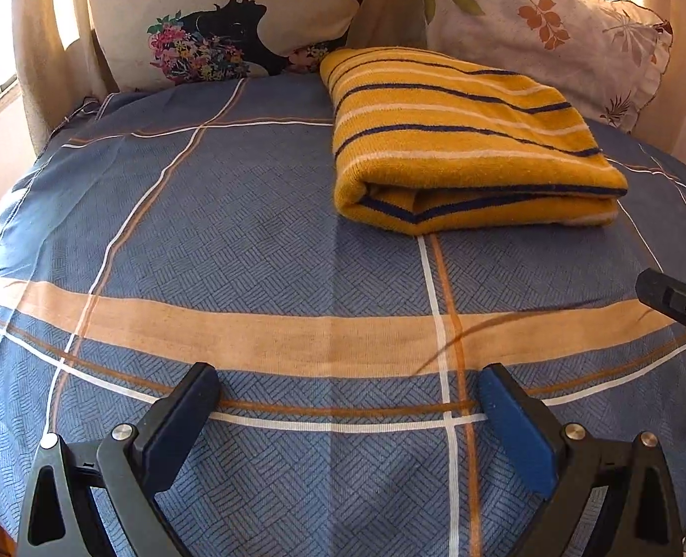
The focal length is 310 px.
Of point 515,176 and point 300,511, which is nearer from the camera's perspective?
point 300,511

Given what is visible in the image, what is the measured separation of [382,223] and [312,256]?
0.122 ft

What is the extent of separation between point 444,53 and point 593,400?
16.41 inches

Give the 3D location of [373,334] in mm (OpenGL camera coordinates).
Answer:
(12, -22, -117)

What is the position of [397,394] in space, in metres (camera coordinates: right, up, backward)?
(0.019, -0.041, -0.101)

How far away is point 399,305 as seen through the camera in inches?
4.92

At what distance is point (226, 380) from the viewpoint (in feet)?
0.343

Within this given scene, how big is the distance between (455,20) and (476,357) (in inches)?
15.57

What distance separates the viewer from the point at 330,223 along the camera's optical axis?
0.518ft

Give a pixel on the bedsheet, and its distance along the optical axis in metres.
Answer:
(260, 249), 0.147 metres

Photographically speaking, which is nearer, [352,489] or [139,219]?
[352,489]

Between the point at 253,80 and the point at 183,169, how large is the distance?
0.189 meters

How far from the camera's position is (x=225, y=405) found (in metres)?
0.099

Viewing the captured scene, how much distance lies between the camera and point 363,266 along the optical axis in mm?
140

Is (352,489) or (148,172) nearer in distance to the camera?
(352,489)

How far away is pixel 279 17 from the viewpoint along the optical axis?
23.6 cm

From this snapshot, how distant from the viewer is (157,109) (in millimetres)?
267

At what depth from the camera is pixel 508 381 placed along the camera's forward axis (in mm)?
88
